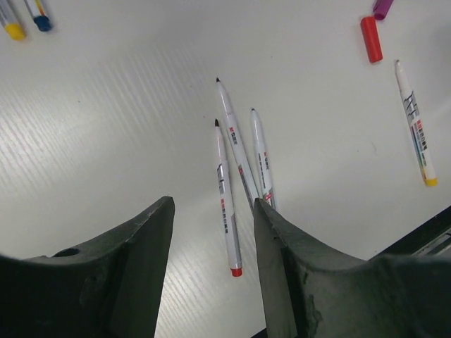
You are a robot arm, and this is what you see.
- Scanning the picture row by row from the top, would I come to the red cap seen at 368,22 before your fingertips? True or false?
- True.
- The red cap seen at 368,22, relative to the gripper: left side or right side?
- For the red cap seen at 368,22, it's right.
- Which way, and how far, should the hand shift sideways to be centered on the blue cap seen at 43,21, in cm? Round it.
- My estimate is 14 centimeters to the left.
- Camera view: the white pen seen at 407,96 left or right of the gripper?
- Right, judging by the image.
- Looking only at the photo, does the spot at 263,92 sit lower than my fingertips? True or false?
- False.
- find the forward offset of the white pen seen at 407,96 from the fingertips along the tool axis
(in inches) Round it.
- About 6 inches along the axis.
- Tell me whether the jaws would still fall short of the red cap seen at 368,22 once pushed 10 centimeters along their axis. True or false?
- true
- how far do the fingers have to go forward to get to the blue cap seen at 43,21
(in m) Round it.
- Approximately 0.13 meters.
